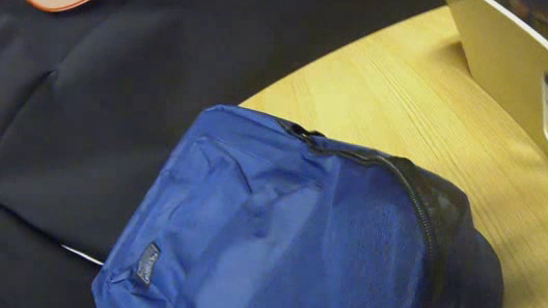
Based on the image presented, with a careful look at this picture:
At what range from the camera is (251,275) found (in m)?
0.229

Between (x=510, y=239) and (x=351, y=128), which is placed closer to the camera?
(x=510, y=239)

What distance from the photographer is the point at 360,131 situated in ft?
1.286

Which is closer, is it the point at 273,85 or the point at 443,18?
the point at 443,18

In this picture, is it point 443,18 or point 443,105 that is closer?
point 443,105

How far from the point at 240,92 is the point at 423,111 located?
362 mm

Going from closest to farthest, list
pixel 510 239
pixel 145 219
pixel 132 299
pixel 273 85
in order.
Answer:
1. pixel 510 239
2. pixel 132 299
3. pixel 145 219
4. pixel 273 85

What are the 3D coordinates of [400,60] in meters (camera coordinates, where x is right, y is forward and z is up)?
(0.173, 0.448, 0.162)

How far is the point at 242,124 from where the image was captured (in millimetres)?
356

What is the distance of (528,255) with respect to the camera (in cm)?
18.4

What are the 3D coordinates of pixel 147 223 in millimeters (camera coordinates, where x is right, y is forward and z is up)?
(-146, 349, -79)

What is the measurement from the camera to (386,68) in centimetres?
45.1

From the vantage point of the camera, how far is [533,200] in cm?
20.9

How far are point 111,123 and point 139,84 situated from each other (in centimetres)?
10.8

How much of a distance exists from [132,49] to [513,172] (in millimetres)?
580

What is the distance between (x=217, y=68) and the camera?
57.5cm

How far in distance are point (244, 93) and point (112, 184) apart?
0.348 meters

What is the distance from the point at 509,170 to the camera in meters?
0.241

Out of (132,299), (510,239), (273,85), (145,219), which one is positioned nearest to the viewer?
(510,239)

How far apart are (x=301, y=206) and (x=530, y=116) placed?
0.220m

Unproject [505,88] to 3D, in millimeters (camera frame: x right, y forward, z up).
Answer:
(212, 257, 83)

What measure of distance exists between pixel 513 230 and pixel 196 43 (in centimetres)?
53.9

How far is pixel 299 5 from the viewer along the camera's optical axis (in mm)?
500
